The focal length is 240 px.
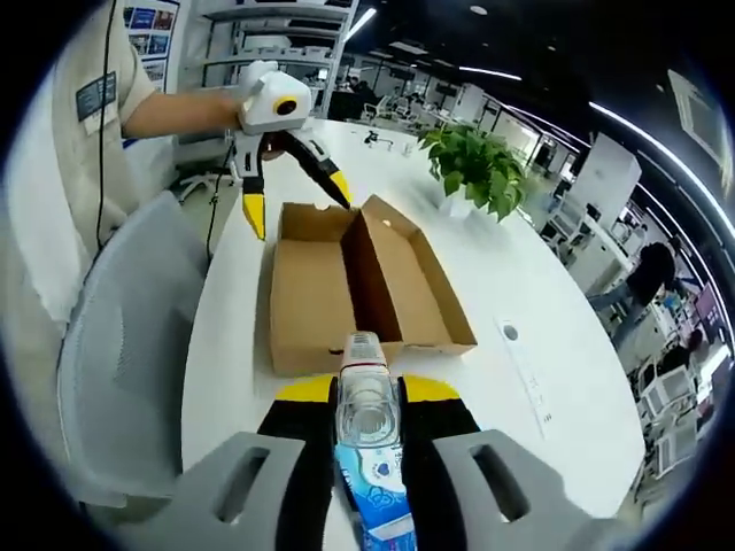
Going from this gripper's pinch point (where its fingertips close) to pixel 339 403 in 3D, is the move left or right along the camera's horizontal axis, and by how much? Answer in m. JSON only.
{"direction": "left", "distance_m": 0.024}

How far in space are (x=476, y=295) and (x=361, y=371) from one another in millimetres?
454

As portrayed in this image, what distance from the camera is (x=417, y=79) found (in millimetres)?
4895

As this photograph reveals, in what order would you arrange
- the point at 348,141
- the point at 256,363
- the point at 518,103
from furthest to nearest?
the point at 518,103 > the point at 348,141 > the point at 256,363

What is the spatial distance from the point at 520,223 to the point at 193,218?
218.9 centimetres

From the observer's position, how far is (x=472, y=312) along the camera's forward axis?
0.462m

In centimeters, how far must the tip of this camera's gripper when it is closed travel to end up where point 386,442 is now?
4.7

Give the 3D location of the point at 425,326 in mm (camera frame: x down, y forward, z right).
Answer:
(91, 383, 94)

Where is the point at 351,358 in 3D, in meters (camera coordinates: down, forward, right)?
(0.052, 0.138, -0.010)

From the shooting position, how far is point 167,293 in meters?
0.290

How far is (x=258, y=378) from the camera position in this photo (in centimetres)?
27.8

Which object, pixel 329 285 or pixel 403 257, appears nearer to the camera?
pixel 329 285

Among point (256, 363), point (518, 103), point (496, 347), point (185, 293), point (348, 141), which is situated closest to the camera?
point (256, 363)

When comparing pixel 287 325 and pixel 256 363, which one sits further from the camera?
pixel 287 325

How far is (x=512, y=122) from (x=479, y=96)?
1140 millimetres

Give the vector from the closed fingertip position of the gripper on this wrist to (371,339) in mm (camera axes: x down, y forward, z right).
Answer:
(-4, 49, -9)

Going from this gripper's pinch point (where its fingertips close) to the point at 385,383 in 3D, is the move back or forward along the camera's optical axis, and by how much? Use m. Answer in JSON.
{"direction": "back", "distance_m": 0.020}

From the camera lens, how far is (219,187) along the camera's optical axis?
189.4cm

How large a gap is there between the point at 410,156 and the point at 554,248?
2799 millimetres

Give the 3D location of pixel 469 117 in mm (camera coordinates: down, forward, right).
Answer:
(-4274, 5316, 2799)

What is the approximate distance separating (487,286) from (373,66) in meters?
6.816

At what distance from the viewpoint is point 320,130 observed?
3.919 ft

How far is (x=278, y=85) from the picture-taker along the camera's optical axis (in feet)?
0.584

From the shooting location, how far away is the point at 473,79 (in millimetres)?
4385

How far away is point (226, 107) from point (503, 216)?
0.697 metres

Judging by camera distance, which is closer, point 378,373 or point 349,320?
point 378,373

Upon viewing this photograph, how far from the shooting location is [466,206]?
0.710m
